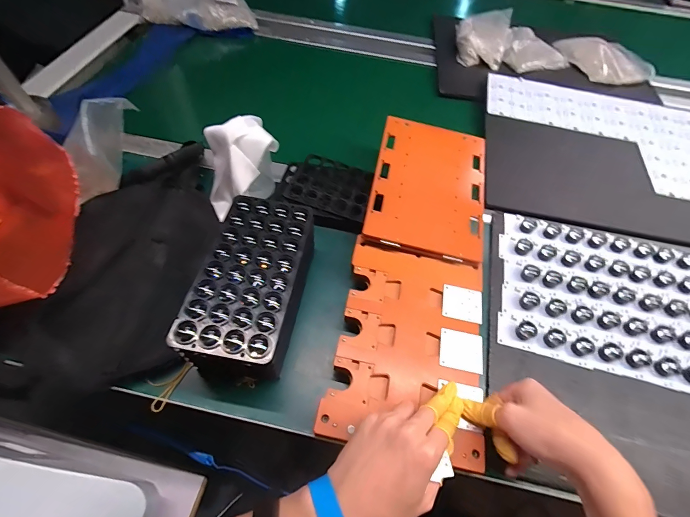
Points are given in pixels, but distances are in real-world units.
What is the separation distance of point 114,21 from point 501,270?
3.205 ft

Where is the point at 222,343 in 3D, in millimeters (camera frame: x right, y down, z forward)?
(-117, 81, 326)

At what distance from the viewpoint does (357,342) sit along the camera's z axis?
39.2cm

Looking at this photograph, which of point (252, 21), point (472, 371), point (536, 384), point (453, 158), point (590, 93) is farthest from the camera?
point (252, 21)

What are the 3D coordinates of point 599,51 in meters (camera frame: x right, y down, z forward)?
(0.578, -0.470, 0.779)

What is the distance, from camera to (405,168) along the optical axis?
0.508 meters

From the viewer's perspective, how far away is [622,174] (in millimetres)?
603

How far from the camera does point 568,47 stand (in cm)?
80.4

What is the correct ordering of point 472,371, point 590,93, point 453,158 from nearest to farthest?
point 472,371
point 453,158
point 590,93

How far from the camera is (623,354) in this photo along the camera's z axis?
41.9 centimetres

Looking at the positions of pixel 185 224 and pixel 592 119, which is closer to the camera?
pixel 185 224

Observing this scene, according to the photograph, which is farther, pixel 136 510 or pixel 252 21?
pixel 252 21

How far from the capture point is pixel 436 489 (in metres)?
0.303

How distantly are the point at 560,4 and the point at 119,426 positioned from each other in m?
1.605

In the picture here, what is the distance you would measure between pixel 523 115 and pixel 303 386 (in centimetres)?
63.8

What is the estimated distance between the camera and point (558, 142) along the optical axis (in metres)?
0.646

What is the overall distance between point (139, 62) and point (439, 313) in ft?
2.637

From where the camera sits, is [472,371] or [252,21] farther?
[252,21]

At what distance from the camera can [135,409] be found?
0.541 metres

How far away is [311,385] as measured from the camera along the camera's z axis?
40.2cm

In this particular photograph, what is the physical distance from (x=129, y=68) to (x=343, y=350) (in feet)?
2.487

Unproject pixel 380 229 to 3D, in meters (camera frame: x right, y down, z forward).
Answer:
(0.046, -0.038, 0.450)

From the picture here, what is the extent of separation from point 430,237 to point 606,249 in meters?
0.284
